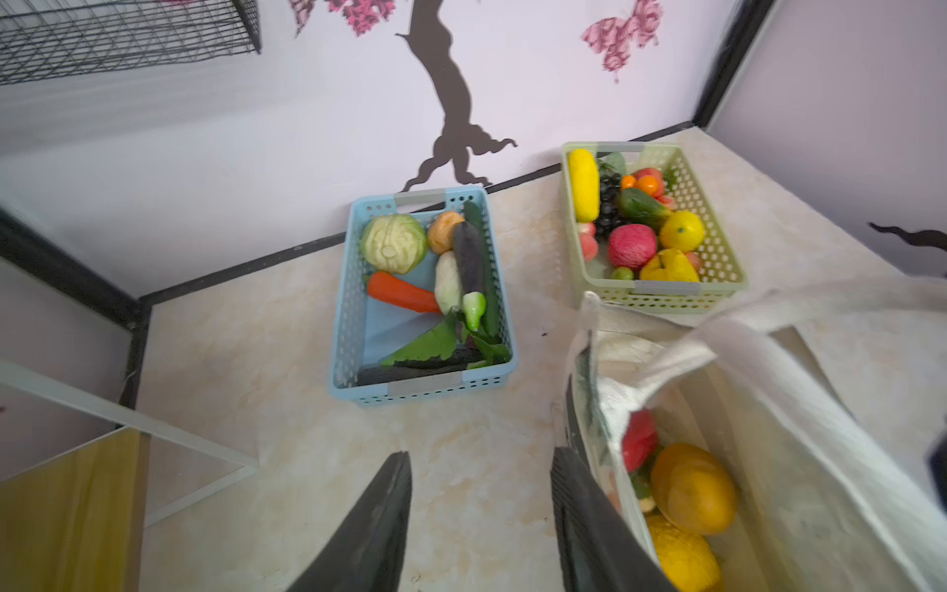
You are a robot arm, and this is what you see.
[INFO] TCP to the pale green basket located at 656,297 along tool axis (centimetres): 33
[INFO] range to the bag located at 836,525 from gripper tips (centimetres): 23
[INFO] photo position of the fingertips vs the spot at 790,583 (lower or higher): higher
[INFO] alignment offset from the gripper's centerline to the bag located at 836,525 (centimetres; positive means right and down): 20, 11
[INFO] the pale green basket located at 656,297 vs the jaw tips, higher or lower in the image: higher
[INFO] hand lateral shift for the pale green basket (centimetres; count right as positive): 24
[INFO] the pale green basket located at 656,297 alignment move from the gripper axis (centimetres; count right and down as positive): 24, 13
